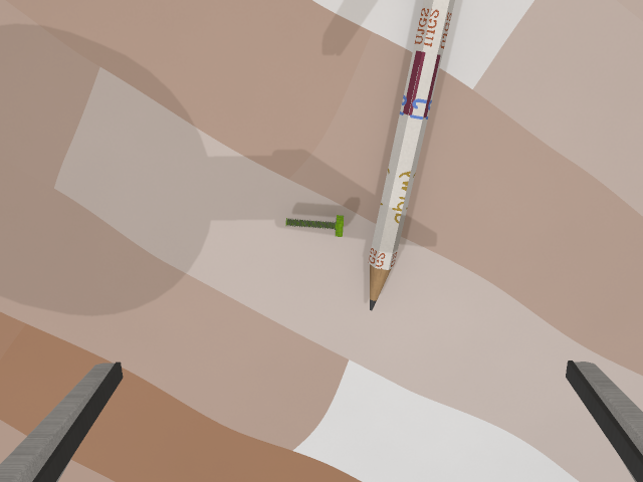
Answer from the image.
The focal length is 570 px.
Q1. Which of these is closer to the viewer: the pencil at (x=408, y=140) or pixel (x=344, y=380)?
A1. the pencil at (x=408, y=140)

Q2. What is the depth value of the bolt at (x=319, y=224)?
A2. ~18.9 cm

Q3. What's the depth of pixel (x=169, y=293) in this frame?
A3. ~20.4 cm

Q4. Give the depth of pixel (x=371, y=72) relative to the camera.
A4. ~17.7 cm

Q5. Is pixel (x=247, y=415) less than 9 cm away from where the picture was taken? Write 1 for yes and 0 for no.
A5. 0

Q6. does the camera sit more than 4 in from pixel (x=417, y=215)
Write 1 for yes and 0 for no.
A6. 1

